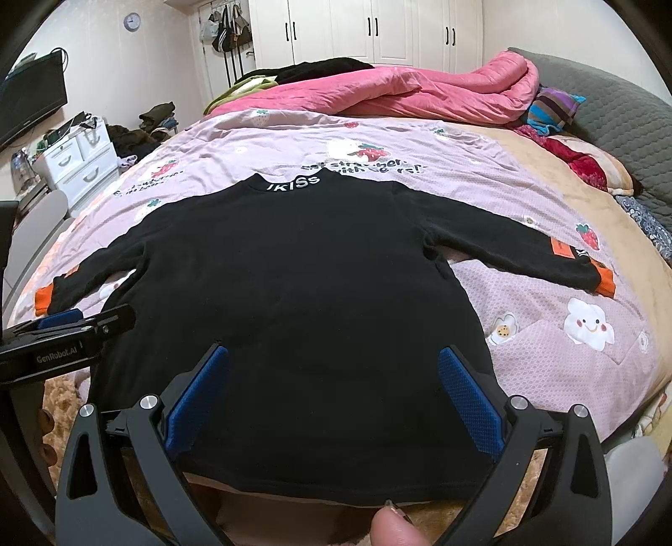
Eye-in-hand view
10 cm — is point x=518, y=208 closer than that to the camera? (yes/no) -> no
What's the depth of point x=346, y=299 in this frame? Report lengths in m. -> Estimated at 0.244 m.
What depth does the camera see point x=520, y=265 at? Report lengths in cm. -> 26.1 cm or so.
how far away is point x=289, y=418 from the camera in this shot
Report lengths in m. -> The depth is 0.166 m.
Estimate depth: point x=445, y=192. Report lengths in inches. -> 15.6 in.
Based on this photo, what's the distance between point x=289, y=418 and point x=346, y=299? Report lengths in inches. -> My estimate is 4.8 in.
